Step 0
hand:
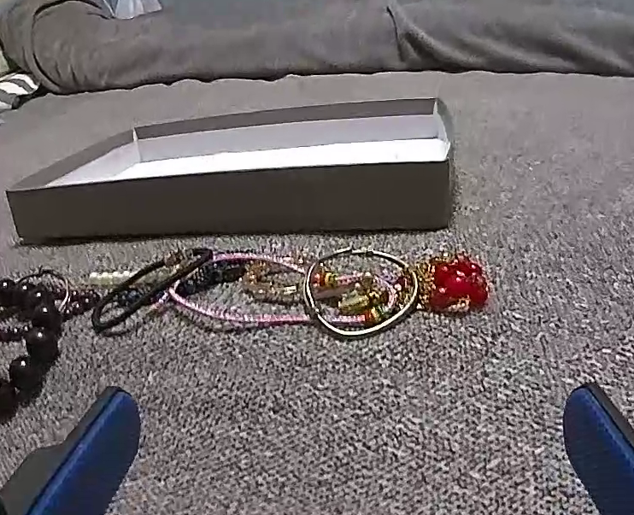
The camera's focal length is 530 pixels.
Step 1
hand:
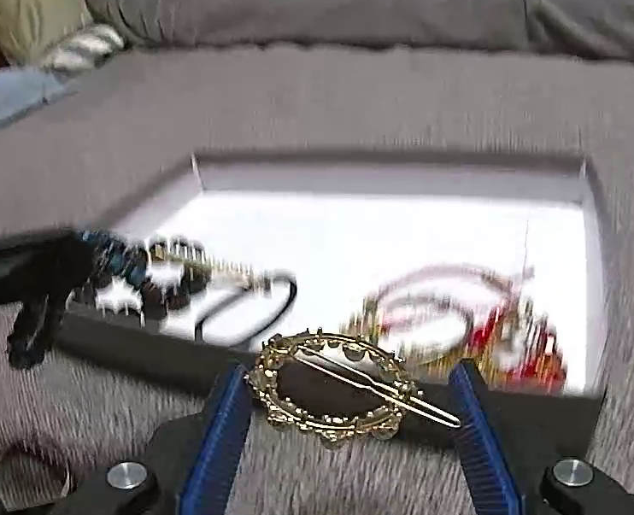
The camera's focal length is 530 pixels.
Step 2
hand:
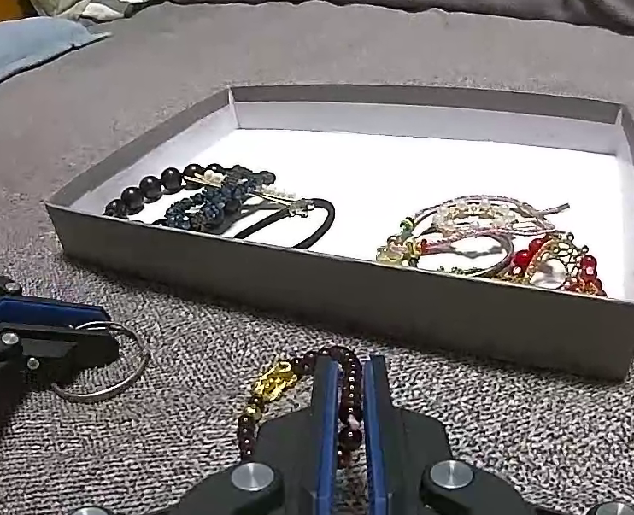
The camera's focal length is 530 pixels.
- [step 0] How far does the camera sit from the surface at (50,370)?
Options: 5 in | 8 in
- 8 in
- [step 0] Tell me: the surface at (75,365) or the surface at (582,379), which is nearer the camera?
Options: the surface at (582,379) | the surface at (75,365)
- the surface at (582,379)
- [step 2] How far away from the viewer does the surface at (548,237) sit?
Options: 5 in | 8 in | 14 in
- 8 in
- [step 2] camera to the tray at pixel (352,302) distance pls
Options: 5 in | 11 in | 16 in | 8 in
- 8 in
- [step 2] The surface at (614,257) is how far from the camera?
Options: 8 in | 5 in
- 8 in
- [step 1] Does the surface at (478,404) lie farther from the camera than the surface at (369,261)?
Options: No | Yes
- No
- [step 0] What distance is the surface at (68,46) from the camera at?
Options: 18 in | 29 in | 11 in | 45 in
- 45 in
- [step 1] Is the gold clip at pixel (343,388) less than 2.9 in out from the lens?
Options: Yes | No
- No
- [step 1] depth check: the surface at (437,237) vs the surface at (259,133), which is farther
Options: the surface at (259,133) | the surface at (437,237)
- the surface at (259,133)
